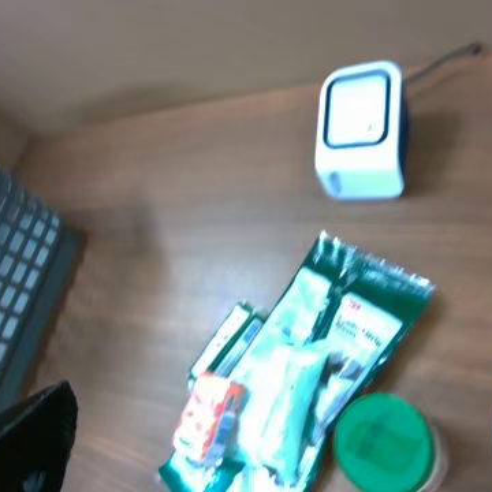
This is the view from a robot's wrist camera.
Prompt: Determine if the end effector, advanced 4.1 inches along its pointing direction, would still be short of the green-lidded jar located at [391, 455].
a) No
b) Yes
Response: b) Yes

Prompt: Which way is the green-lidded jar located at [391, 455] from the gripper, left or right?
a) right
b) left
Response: a) right

